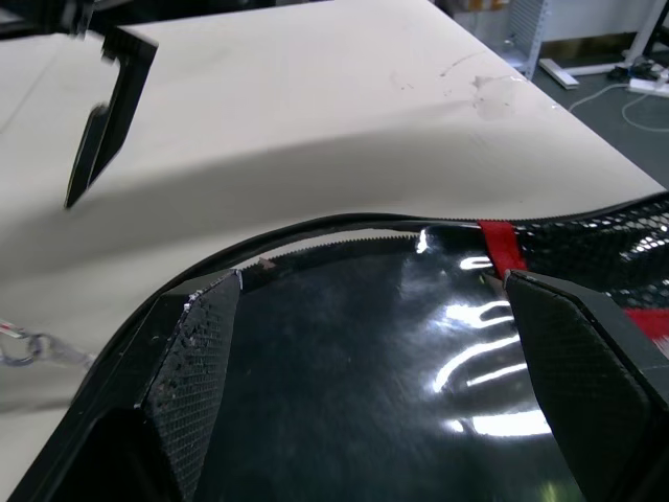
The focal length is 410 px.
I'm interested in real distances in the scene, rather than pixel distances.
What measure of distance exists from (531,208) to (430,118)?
106 mm

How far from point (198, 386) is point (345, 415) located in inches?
2.86

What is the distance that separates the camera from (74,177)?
0.198 metres

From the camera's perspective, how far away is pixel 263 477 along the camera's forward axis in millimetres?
120

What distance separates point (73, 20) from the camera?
0.164 meters

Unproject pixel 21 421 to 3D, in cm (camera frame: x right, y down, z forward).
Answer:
(-10.8, 5.8, 14.1)

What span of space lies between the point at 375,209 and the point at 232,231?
0.073 metres

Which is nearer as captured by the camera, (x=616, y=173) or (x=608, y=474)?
(x=608, y=474)

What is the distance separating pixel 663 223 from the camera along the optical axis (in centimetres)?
17.0

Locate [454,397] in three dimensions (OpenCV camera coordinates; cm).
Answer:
(4.0, 4.7, 13.6)

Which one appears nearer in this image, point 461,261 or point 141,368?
point 141,368

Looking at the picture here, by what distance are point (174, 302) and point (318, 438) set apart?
7.7 centimetres

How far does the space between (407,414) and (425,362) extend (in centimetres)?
2.0

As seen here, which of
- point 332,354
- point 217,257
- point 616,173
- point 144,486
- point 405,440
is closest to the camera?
point 144,486

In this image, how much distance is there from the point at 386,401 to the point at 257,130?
0.204m

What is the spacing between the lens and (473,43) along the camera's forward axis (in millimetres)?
370

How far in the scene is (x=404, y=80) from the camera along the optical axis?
1.059ft

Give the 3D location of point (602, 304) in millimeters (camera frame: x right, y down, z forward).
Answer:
(48, 9, 73)

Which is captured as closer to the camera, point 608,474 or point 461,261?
point 608,474

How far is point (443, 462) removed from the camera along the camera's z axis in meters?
0.122

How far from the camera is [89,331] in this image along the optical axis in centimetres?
16.5

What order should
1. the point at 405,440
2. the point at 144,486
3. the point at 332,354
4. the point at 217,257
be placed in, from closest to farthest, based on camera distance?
the point at 144,486, the point at 405,440, the point at 332,354, the point at 217,257

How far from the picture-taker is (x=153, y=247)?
0.199 metres
